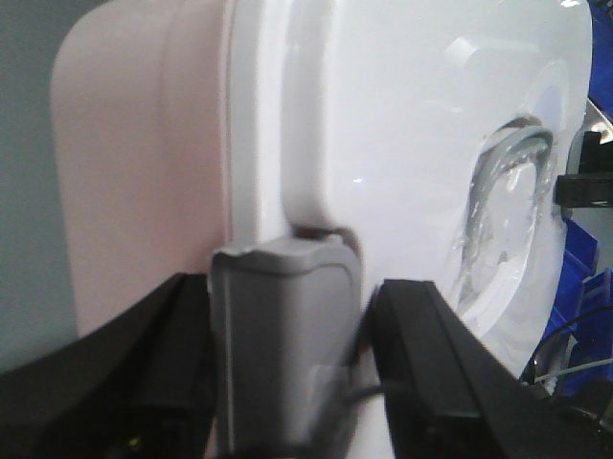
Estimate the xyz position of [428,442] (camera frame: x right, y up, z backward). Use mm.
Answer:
(20, -35, -72)

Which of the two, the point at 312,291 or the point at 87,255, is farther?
the point at 87,255

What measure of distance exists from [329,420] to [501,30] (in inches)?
5.61

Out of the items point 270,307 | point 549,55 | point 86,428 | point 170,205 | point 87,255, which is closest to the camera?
point 86,428

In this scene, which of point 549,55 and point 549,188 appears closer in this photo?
point 549,55

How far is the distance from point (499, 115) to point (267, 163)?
5.12 inches

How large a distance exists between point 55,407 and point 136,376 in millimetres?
20

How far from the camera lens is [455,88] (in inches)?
5.79

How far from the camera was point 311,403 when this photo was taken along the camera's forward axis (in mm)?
97

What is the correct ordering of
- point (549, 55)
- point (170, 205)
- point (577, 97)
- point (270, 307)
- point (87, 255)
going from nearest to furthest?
point (270, 307), point (170, 205), point (87, 255), point (549, 55), point (577, 97)

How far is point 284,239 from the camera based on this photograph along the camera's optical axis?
4.02 inches

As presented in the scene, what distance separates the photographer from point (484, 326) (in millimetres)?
284

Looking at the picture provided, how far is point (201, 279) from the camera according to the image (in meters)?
0.104

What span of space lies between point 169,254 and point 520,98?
167 mm

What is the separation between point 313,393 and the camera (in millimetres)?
97

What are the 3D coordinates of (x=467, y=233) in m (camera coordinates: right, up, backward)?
(0.072, -0.011, -0.196)

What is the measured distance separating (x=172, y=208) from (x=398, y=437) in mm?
69

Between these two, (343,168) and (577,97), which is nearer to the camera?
(343,168)

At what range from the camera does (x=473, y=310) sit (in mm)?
257

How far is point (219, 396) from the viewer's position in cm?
9.7

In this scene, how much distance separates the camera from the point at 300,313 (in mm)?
88

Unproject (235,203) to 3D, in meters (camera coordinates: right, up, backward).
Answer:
(-0.012, 0.001, -0.100)
